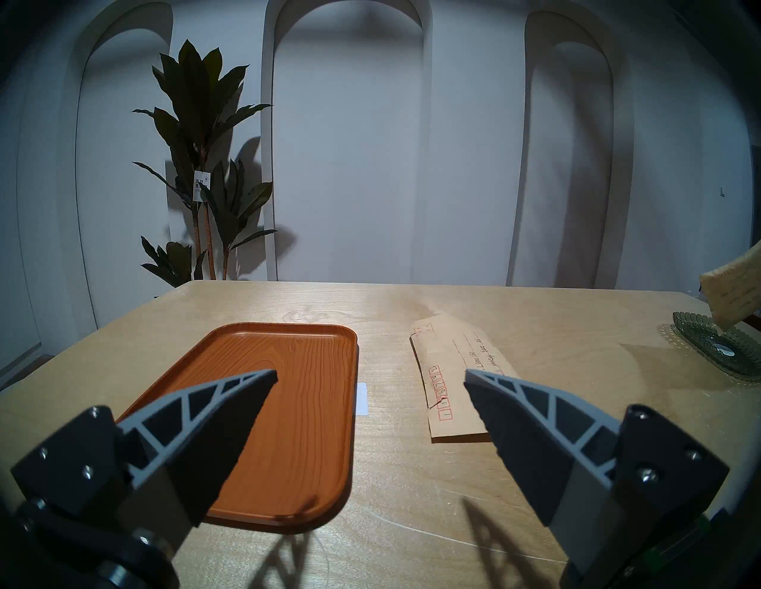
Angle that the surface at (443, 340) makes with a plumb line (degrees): 86 deg
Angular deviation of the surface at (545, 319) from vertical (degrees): 90 deg
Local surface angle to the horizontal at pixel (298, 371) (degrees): 1 deg
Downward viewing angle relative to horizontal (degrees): 18 deg
